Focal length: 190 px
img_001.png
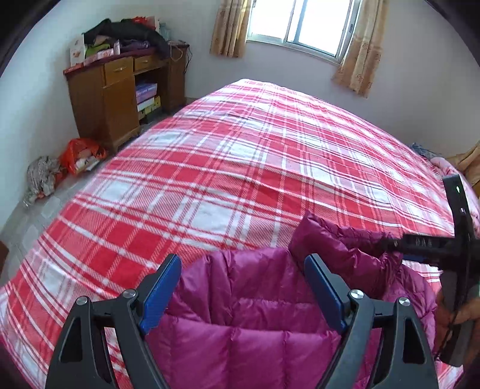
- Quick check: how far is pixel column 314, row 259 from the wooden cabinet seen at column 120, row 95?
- 144.4 centimeters
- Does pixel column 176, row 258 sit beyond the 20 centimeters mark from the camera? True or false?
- false
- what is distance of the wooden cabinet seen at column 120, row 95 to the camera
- 91.1 centimeters
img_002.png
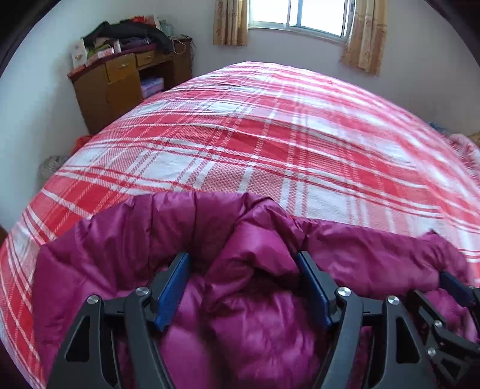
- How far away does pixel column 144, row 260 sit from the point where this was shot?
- 9.7 centimeters
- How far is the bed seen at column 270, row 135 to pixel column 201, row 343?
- 21.8 centimeters
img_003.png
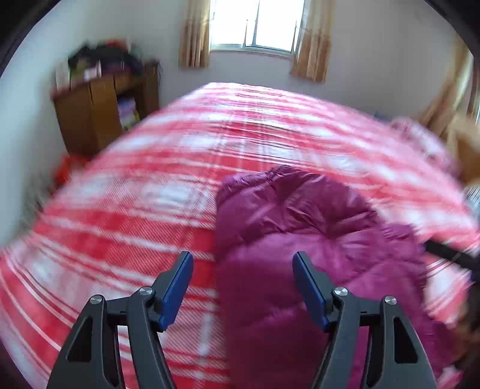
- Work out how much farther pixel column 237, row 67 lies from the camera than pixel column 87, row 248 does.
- 135.0 centimeters
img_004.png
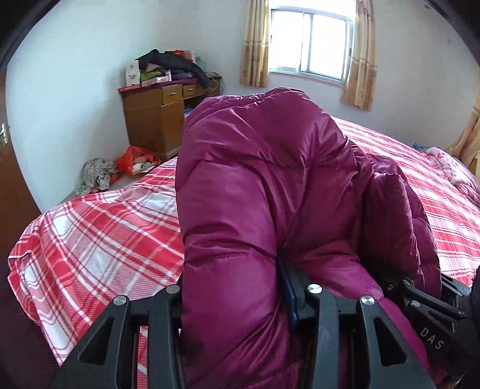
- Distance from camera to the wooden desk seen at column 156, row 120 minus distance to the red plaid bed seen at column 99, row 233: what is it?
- 112.5 centimeters
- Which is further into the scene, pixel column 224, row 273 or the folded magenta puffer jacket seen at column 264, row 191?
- the folded magenta puffer jacket seen at column 264, row 191
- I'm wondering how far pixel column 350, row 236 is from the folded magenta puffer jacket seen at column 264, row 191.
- 7.9 centimeters
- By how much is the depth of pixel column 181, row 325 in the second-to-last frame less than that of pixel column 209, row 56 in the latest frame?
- 159.7 centimeters
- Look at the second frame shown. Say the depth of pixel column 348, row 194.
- 15.6 centimeters
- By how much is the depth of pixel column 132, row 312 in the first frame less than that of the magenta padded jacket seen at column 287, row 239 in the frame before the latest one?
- 9.3 centimeters
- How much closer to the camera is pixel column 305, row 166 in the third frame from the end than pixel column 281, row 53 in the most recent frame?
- 135.9 centimeters
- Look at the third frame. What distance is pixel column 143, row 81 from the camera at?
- 134.5 centimeters
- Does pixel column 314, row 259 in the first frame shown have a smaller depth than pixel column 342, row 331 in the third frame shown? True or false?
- false
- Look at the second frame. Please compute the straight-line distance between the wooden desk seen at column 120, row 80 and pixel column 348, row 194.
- 143.4 centimeters
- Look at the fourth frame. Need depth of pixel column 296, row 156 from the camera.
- 10.3 centimeters
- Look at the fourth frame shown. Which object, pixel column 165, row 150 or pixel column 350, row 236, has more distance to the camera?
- pixel column 165, row 150
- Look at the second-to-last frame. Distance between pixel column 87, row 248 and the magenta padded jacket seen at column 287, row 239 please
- 22.3 centimeters
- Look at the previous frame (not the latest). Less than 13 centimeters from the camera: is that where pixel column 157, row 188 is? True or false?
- false
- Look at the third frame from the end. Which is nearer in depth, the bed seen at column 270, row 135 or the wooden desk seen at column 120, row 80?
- the bed
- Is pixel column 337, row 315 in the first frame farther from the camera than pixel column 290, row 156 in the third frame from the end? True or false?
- false
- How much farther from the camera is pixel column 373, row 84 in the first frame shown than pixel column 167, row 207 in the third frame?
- 85.0 centimeters
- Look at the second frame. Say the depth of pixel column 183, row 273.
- 9.7 centimeters
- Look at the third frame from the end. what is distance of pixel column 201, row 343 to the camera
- 7.5 centimeters
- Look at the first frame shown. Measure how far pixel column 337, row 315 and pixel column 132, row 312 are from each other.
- 8.8 centimeters
